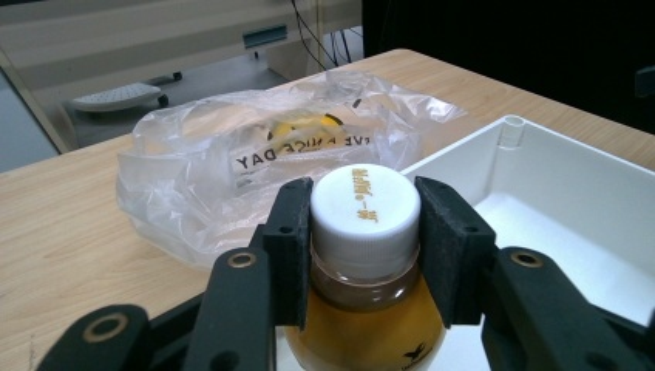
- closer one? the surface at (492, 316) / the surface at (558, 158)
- The surface at (492, 316) is closer.
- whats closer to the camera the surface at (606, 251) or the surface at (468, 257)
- It's the surface at (468, 257).
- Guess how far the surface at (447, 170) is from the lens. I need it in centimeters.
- It's 28.2 cm away.
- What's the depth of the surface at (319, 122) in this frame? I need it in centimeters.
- Maybe 38.7 cm.
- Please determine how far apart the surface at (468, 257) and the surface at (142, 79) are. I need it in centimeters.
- Estimated: 150.3 cm.
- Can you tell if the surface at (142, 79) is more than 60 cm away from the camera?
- yes
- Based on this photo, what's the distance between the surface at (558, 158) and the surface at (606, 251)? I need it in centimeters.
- The distance is about 8.7 cm.
